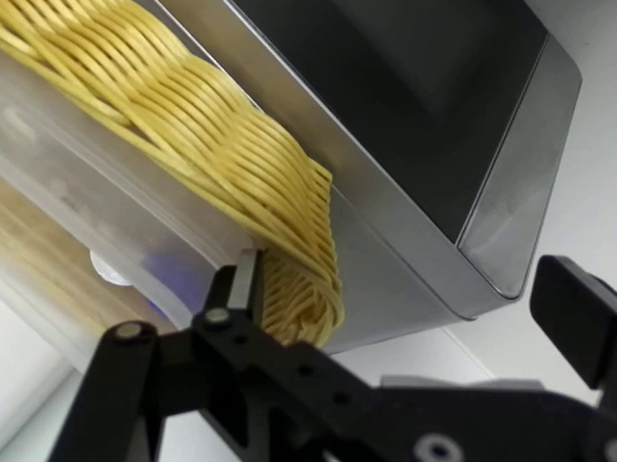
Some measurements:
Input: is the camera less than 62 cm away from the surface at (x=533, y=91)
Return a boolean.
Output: True
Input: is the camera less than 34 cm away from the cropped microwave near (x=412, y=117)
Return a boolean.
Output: True
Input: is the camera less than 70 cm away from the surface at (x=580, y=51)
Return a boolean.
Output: True
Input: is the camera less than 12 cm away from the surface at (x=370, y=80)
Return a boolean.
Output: False
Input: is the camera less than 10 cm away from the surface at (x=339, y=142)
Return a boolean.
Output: False
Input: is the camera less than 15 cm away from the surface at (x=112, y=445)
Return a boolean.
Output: True
